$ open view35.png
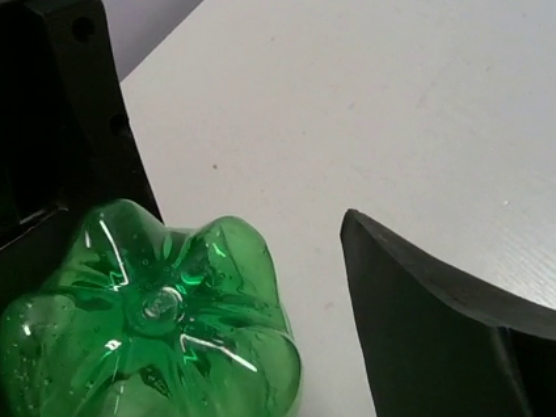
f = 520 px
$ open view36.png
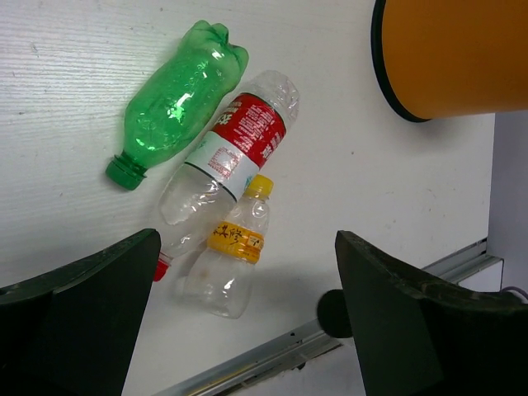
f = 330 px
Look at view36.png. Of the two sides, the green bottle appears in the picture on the left.
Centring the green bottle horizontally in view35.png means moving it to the right.
